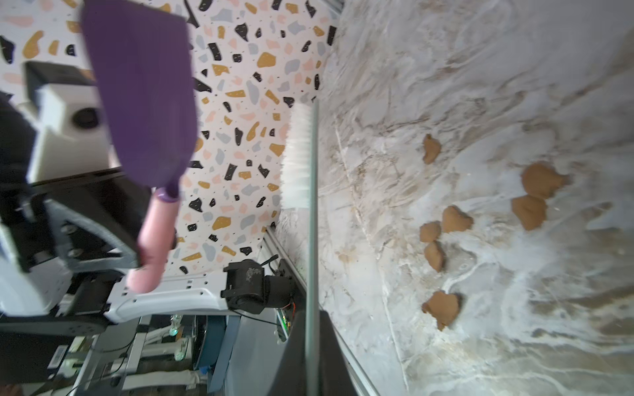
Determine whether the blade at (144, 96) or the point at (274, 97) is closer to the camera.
The blade at (144, 96).
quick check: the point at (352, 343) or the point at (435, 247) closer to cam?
The point at (435, 247).
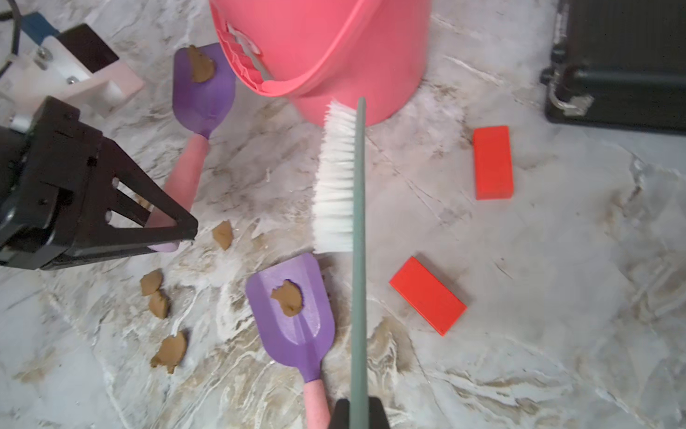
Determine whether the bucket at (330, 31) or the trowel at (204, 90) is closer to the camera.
The bucket.
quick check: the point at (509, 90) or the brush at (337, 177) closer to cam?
The brush at (337, 177).
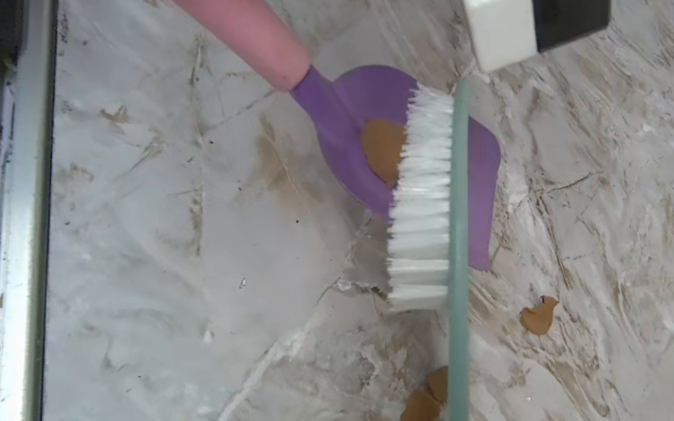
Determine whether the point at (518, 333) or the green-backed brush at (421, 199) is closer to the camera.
The green-backed brush at (421, 199).
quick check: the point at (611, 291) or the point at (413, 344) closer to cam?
The point at (413, 344).
